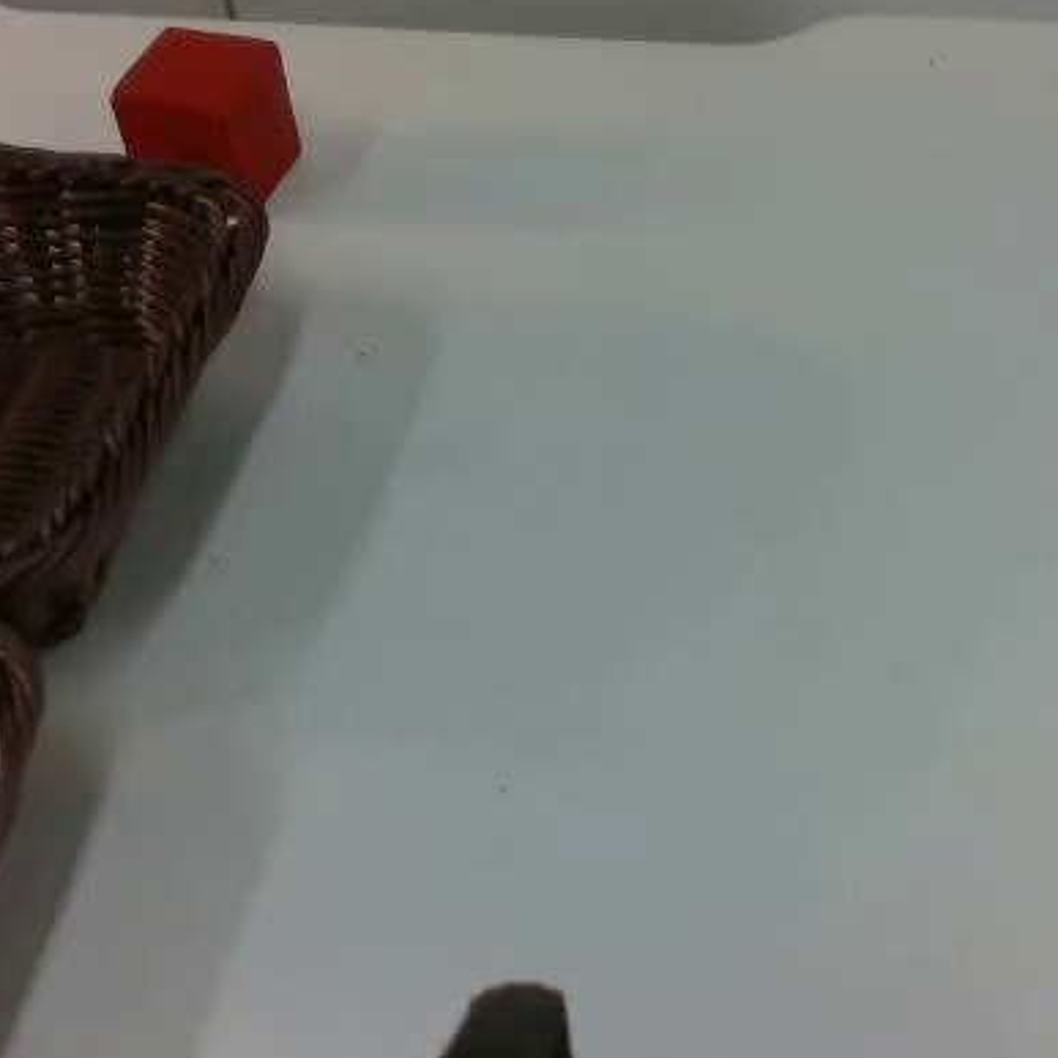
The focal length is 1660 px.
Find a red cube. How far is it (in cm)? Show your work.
Position in the image: (203, 102)
Opposite edges: (124, 74), (296, 130)
Apparent size = √((296 - 124)² + (130 - 74)²) = 181 px
True size ≈ 6.6 cm
Distance = focal length · true size / apparent size = 1660 · 6.6 / 181 = 60.5 cm
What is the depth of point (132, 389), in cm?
48.7
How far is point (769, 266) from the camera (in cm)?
62.3
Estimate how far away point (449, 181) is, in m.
0.666
